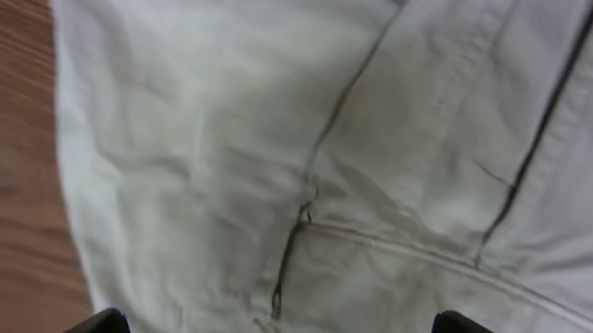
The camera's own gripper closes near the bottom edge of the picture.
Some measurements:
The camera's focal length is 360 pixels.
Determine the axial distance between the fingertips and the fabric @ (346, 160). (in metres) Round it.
0.09 metres
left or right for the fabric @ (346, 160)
Right
